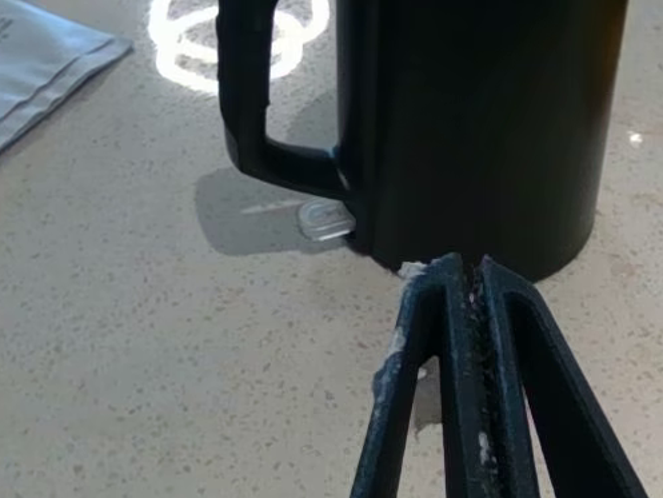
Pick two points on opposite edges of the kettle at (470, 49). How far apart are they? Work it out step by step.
Real size ≈ 16.7 cm
Edge pixels: (217, 30), (617, 61)
Size in the image = √((617 − 217)² + (61 − 30)²) = 401 px
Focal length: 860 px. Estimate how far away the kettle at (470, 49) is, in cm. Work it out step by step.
Distance from the camera = focal length × real size ÷ size in the image = 860 × 16.7 ÷ 401 = 35.8 cm
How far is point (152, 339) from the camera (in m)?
0.41
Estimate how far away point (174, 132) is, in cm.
51.4
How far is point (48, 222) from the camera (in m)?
0.47
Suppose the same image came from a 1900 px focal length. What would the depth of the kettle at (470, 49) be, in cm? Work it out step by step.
Distance from the camera = focal length × real size ÷ size in the image = 1900 × 16.7 ÷ 401 = 79.1 cm
